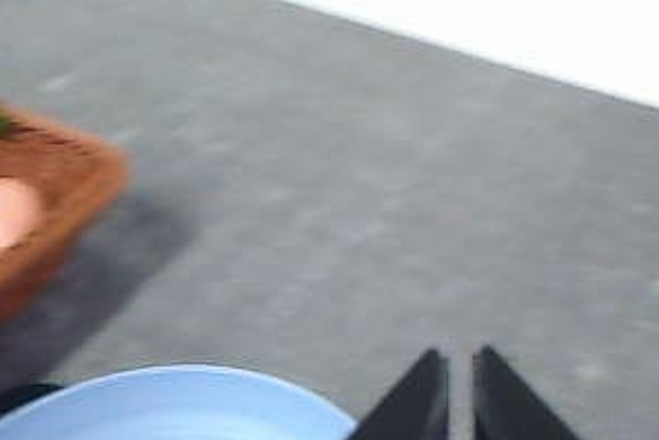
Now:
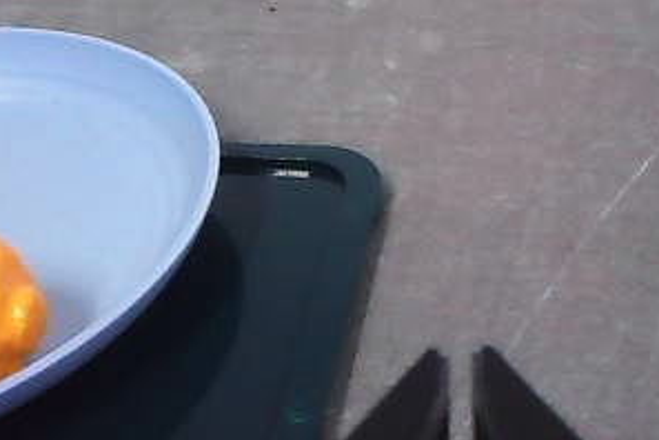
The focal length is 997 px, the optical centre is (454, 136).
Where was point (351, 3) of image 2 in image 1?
[584, 373]
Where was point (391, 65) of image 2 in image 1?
out of view
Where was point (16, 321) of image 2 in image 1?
out of view
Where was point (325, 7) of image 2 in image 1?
[558, 372]
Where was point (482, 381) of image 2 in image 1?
on the gripper
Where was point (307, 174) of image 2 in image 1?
out of view
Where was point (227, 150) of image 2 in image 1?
out of view
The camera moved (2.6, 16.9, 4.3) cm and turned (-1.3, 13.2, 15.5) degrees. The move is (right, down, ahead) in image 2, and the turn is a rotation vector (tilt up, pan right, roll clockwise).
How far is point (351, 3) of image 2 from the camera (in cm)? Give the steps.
Same point in image 1: (584, 373)
Lens distortion: small
With the camera's turn undone = (584, 373) rotated by (1.3, -13.2, -15.5) degrees = (411, 335)
Disparity in y = 335 - 3 = 332 px
Pixels from centre = 335 - 136 = 199 px
Depth = (focal length * move down - pixels from centre * move ahead) / disparity = (997 * 16.9 - 199 * 4.3) / 332 = (16849.3 - 855.7) / 332 = 15993.6 / 332 = 48.2 cm
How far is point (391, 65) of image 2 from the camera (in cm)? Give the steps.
Same point in image 1: out of view, so can't triangulate
Estimated depth ~ 43.2 cm
